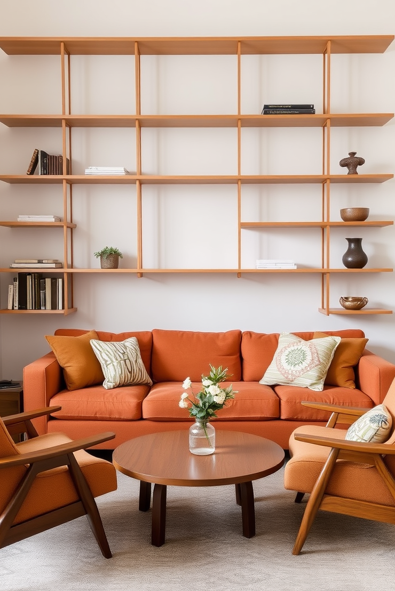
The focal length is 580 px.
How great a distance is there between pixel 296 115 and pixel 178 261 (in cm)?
146

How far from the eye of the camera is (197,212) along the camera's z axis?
15.9 feet

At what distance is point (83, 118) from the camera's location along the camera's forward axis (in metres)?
4.48

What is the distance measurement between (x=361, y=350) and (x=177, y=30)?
2.91 metres

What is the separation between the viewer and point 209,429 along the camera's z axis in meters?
2.91

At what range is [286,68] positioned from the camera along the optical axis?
4779 millimetres

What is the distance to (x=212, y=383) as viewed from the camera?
2.86m

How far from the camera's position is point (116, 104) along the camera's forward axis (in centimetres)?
479

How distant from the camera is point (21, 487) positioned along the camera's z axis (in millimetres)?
2334

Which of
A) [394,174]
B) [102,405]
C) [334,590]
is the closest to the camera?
[334,590]

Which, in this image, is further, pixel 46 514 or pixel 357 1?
pixel 357 1

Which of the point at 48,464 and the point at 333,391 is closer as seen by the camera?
the point at 48,464

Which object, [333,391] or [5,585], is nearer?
[5,585]

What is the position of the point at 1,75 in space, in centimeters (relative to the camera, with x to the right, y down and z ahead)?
(-160, -179, 482)

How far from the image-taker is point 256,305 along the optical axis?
4.84 meters

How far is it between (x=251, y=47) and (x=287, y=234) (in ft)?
4.83

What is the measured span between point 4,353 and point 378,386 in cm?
300

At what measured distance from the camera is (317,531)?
286 centimetres

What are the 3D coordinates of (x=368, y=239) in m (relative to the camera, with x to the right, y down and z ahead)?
(1.40, -0.46, 4.80)

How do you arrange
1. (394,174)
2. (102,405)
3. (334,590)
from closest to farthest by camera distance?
1. (334,590)
2. (102,405)
3. (394,174)

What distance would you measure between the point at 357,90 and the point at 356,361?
2209mm

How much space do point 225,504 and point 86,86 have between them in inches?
135

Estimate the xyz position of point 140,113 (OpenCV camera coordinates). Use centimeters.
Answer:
(-45, -144, 467)
